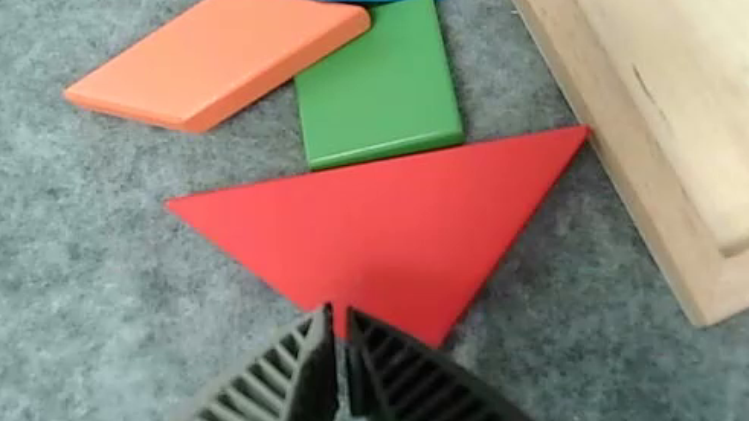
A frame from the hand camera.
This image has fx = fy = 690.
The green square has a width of 3.6 cm.
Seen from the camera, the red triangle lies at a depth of 15.0 cm.
